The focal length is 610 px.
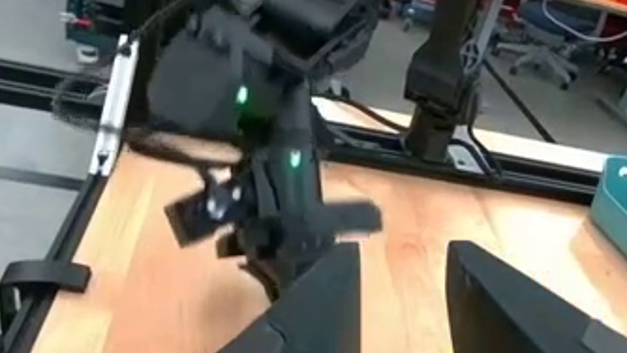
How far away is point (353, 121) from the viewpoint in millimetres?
806

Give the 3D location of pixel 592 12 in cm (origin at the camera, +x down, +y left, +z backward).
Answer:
(-103.5, -175.7, -369.7)

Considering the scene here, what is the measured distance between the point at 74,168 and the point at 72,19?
947mm

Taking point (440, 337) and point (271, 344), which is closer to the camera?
point (271, 344)

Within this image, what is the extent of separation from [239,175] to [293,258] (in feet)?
0.21

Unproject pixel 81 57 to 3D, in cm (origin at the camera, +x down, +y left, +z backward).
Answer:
(-52.6, 101.6, -269.8)

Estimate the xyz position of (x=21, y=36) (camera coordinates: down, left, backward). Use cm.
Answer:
(-62.9, 130.6, -275.5)

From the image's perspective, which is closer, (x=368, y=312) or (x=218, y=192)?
(x=218, y=192)

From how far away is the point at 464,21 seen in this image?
2.112ft

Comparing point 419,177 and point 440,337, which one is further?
point 419,177

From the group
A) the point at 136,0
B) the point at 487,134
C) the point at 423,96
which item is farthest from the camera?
the point at 487,134

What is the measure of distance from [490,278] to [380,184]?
619 mm

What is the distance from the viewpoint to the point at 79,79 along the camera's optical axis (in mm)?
707

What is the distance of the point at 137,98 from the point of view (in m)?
0.67

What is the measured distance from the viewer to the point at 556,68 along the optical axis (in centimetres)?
386.8

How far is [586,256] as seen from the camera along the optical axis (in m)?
0.67

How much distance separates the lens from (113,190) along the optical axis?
583 mm

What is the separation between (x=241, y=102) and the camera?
38.1 cm

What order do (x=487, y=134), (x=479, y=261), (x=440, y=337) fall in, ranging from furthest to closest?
1. (x=487, y=134)
2. (x=440, y=337)
3. (x=479, y=261)

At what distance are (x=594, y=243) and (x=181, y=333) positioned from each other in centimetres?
49.2

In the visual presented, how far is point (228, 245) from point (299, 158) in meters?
0.10

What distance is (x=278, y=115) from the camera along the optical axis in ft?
1.37

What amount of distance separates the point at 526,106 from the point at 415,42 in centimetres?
90.5
